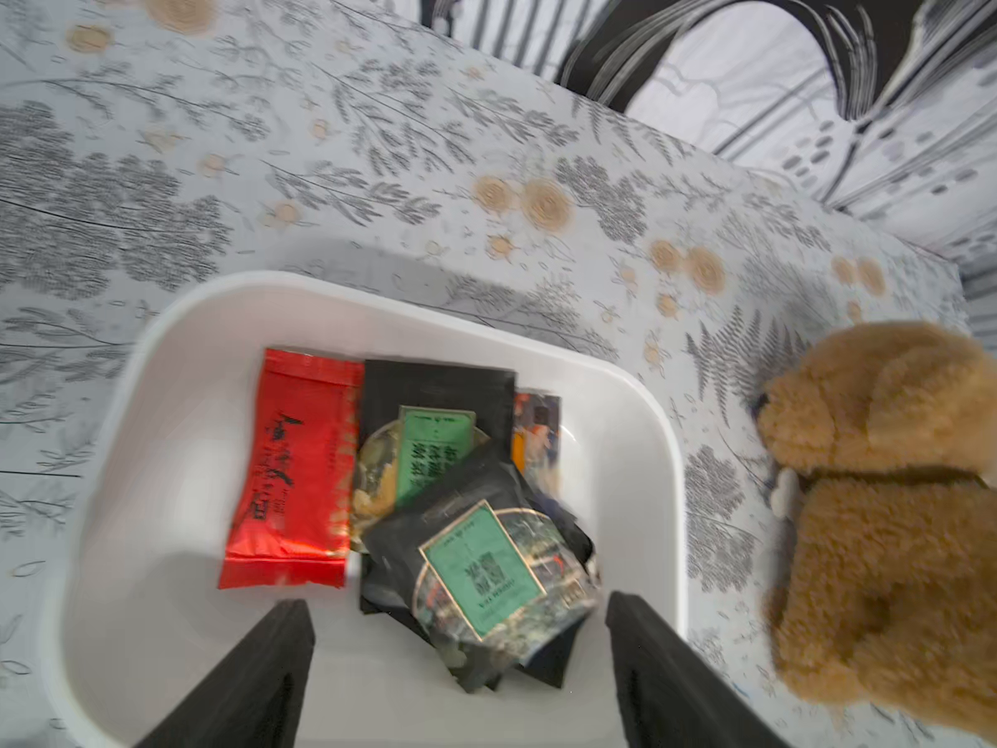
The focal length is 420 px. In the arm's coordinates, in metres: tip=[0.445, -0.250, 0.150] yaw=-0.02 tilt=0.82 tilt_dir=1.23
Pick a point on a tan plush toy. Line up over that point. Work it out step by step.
Tan plush toy: at (895, 506)
Where the gripper would land: (373, 562)
Gap right in the picture ≈ 0.303 m
Gap up in the picture ≈ 0.024 m
Picture right, in the arm's axes = (cos(yaw), sin(yaw)) = (cos(-0.02), sin(-0.02)) = (1.000, -0.020)
Picture up, in the arm's axes = (-sin(yaw), cos(yaw)) = (0.020, 1.000)
Move = gap right · picture right + gap up · picture up = 0.303 · (1.000, -0.020) + 0.024 · (0.020, 1.000) = (0.303, 0.018) m
Goal = tip + move = (0.445, -0.250) + (0.303, 0.018) = (0.748, -0.232) m
Distance to move = √(0.303² + 0.018²) = 0.304 m
Lined up before the move (within 0.02 m)? 0.304 ≥ 0.02, so no
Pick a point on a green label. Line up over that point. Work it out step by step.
Green label: at (483, 577)
Where the gripper would land: (373, 562)
Gap right in the picture ≈ 0.049 m
Gap up in the picture ≈ -0.006 m
Picture right, in the arm's axes = (cos(yaw), sin(yaw)) = (cos(-0.02), sin(-0.02)) = (1.000, -0.020)
Picture up, in the arm's axes = (-sin(yaw), cos(yaw)) = (0.020, 1.000)
Move = gap right · picture right + gap up · picture up = 0.049 · (1.000, -0.020) + (-0.006) · (0.020, 1.000) = (0.049, -0.007) m
Goal = tip + move = (0.445, -0.250) + (0.049, -0.007) = (0.494, -0.257) m
Distance to move = √(0.049² + (-0.007)²) = 0.049 m
Lined up before the move (within 0.02 m)? 0.049 ≥ 0.02, so no
